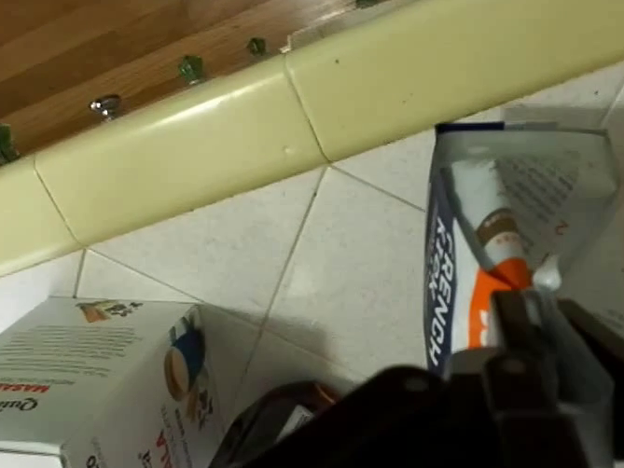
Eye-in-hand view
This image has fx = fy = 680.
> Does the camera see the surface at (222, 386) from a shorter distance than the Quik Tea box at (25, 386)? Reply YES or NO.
NO
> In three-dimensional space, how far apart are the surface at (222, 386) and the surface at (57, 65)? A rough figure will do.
About 119 centimeters apart.
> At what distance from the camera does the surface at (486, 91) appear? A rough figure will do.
Around 31 centimeters.
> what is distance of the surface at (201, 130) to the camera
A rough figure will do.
36 centimeters from the camera.
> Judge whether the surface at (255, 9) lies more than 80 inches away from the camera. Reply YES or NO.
NO
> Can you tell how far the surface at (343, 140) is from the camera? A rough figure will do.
Depth: 34 centimeters.
